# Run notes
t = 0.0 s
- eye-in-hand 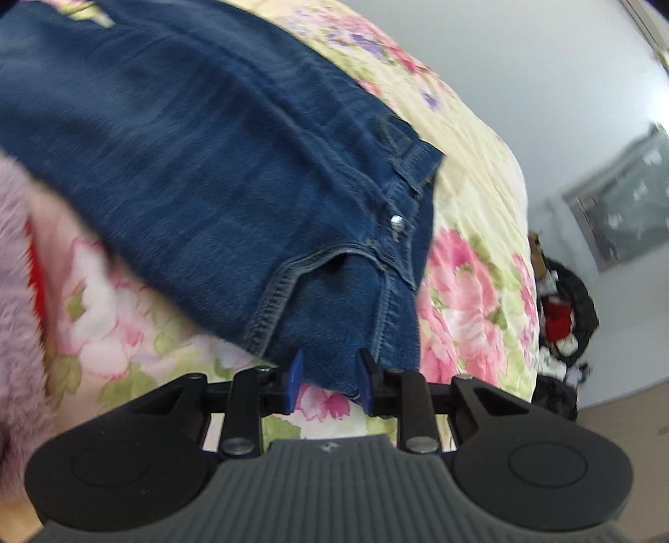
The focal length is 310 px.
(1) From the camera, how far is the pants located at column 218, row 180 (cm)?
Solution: 20.6cm.
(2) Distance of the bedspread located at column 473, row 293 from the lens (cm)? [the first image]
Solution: The depth is 36.3cm.
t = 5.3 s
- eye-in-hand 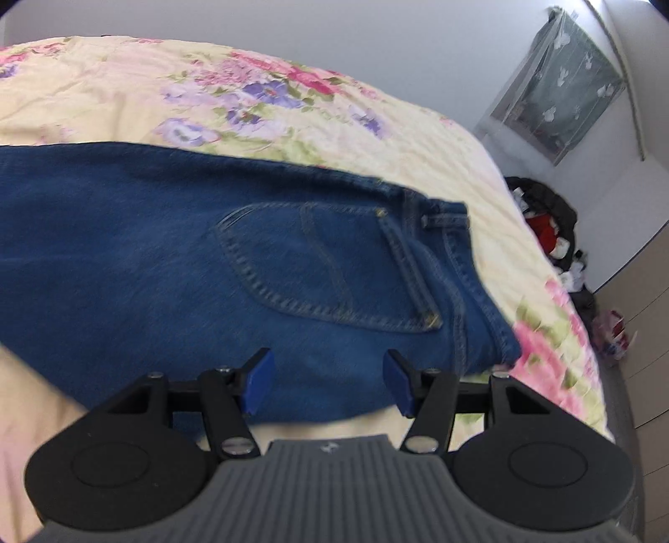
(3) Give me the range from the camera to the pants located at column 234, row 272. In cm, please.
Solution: 22.6cm, roughly.
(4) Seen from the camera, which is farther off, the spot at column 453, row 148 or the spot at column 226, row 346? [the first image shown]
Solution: That would be the spot at column 453, row 148.
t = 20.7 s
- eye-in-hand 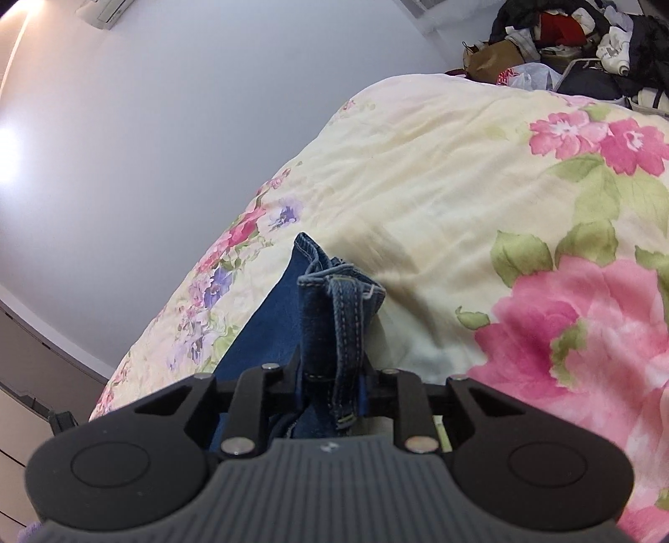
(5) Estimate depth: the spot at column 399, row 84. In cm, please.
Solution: Maybe 49.1cm.
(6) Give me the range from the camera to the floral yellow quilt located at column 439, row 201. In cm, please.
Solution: 25.7cm, roughly.
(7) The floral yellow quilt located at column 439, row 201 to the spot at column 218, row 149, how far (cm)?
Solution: Roughly 164.7cm.
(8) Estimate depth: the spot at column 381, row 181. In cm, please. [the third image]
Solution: About 35.9cm from the camera.
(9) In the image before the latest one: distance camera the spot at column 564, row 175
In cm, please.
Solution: 196.6cm from the camera.
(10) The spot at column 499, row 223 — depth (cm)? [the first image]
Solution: The camera is 48.4cm from the spot at column 499, row 223.
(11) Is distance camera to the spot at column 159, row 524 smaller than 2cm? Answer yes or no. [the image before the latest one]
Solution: No.
